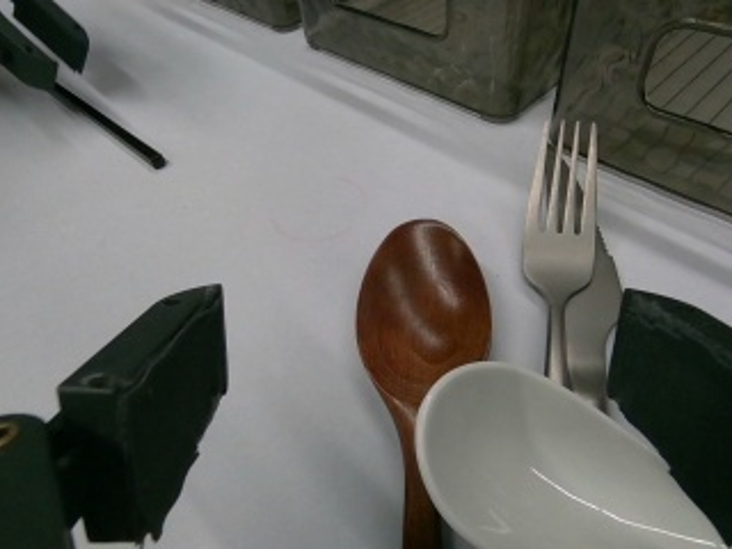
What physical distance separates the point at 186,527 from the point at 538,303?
0.123 metres

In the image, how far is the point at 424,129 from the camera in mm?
232

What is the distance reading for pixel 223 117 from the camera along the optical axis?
0.259 metres

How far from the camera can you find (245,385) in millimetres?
154

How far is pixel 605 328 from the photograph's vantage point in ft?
0.491

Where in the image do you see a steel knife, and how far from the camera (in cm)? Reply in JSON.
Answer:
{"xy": [595, 309], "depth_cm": 15.5}

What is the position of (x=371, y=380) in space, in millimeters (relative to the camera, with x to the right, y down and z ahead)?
(2, 32, 151)

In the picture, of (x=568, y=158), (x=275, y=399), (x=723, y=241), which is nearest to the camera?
(x=275, y=399)

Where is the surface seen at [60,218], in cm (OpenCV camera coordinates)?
(-13.5, -2.5, 21.9)

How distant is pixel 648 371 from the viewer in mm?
81

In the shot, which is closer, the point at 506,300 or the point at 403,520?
the point at 403,520

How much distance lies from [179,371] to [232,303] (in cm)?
10.7

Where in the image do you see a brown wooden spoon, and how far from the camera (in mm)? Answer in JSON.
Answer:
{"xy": [424, 303], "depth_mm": 150}

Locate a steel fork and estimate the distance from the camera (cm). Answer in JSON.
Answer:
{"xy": [561, 229], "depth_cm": 17.9}

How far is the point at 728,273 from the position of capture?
163 millimetres

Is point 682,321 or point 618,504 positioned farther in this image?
point 618,504

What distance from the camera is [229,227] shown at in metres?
0.203

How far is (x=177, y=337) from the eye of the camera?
0.232ft

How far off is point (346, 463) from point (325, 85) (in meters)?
0.204

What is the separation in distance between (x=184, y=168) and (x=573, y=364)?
7.37 inches
